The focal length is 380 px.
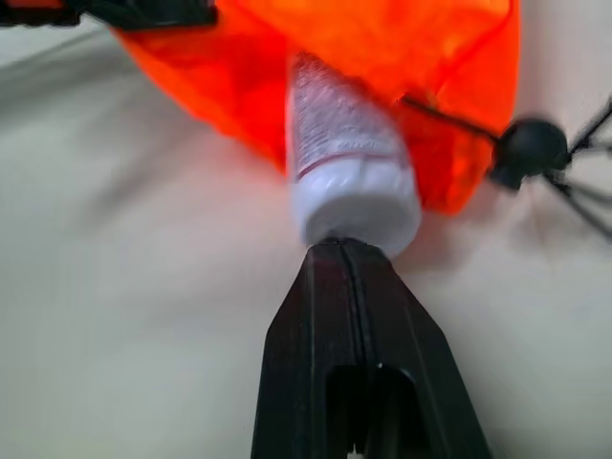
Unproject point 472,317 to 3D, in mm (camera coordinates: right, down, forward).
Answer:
(43, 23, 95)

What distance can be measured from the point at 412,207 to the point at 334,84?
0.147ft

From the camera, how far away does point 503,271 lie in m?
0.103

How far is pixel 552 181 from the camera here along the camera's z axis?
110 millimetres

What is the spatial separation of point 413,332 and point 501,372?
0.039 meters

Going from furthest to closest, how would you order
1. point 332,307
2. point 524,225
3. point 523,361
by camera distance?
point 524,225 > point 523,361 > point 332,307

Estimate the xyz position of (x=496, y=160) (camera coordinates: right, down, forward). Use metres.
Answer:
(0.053, -0.019, 0.103)

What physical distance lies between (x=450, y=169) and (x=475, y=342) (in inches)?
1.92

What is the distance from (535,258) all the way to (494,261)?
0.011 metres

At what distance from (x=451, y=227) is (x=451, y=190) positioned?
1.1 centimetres

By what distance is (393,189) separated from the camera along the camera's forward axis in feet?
0.299

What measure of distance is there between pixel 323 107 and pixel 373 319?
0.220 feet

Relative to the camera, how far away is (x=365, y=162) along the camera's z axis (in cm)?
9.3

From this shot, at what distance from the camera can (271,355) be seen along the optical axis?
0.063 meters

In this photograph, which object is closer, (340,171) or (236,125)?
(340,171)

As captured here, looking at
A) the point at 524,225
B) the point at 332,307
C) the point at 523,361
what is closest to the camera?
the point at 332,307

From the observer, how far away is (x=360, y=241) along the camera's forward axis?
9.8cm

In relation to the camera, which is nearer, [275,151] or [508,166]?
[508,166]

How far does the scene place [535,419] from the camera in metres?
0.080

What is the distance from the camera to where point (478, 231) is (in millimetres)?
110

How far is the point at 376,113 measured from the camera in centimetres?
10.5

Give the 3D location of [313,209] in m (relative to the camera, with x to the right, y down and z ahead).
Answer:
(0.003, -0.005, 0.093)
